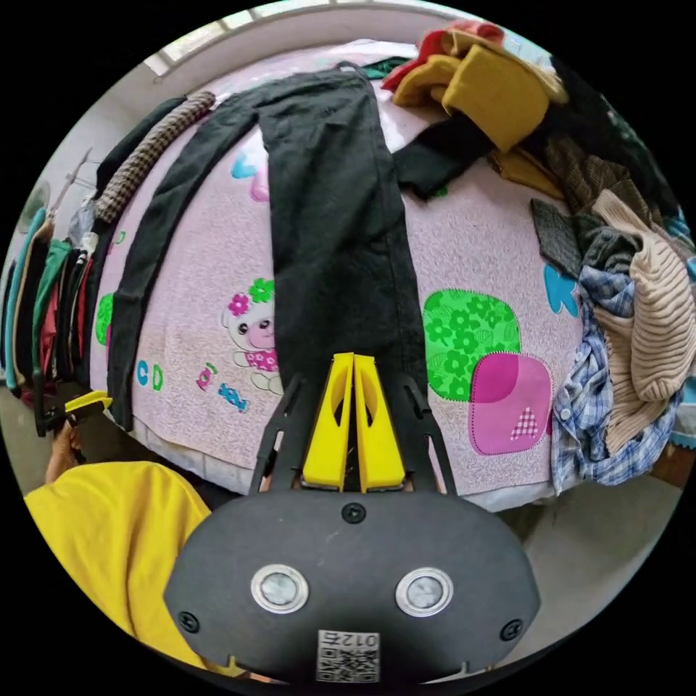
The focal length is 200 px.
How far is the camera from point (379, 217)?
21.6 centimetres

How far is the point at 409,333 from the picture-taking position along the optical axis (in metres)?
0.221

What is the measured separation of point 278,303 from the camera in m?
0.233

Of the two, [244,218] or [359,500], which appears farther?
[244,218]

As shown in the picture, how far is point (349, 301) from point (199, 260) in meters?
0.261

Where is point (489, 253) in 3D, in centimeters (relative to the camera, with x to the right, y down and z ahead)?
(19.2, -13.7, 21.6)

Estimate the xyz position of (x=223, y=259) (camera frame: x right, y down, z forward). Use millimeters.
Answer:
(-187, -140, 249)

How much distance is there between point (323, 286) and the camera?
8.80 inches

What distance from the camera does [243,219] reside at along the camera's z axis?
24.7 centimetres

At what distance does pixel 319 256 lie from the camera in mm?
220

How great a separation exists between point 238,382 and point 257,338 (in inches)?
2.49

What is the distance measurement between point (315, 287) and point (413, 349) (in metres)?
0.134

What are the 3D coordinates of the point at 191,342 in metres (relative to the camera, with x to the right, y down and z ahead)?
(-0.235, -0.017, 0.249)

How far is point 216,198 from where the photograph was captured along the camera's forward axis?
0.254 m

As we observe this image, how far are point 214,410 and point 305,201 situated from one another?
31.3 cm

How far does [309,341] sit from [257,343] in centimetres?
7.1

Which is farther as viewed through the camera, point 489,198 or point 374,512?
point 489,198

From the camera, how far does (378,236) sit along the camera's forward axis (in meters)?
0.219

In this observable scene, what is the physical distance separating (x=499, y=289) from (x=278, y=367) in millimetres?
303

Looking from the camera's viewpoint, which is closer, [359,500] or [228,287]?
[359,500]

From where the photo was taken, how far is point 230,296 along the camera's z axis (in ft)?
0.806
